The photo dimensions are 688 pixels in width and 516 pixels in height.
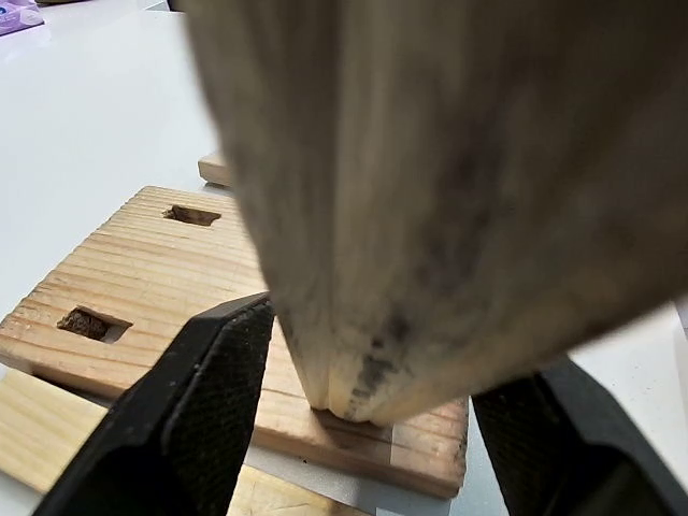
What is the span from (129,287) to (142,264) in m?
0.01

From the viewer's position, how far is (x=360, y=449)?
0.374 feet

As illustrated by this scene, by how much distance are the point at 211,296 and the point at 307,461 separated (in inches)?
3.19

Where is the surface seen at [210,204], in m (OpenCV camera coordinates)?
(-0.087, -0.045, 0.197)

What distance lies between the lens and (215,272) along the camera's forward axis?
0.18m

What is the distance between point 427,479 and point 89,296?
16.0cm

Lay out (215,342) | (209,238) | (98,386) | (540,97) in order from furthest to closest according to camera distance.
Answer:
1. (209,238)
2. (98,386)
3. (215,342)
4. (540,97)

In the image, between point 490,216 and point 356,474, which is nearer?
point 490,216

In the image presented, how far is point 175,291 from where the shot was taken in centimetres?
14.8

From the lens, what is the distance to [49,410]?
0.12 m

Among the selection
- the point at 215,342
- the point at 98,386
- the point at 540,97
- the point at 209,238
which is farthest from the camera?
the point at 209,238

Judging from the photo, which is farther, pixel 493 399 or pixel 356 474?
pixel 356 474

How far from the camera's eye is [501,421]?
0.07 meters

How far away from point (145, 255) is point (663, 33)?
19.3 cm

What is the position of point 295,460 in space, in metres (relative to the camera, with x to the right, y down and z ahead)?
(-0.023, 0.071, 0.127)

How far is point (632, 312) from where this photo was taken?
44 millimetres

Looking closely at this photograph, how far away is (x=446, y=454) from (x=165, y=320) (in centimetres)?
12.2

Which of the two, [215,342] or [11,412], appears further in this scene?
[11,412]

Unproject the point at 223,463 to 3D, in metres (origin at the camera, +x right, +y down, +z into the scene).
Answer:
(-0.027, 0.038, 0.067)

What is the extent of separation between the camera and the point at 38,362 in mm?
123

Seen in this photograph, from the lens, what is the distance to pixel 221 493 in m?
0.07

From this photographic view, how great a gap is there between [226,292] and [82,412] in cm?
6.5

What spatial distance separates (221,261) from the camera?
182 mm
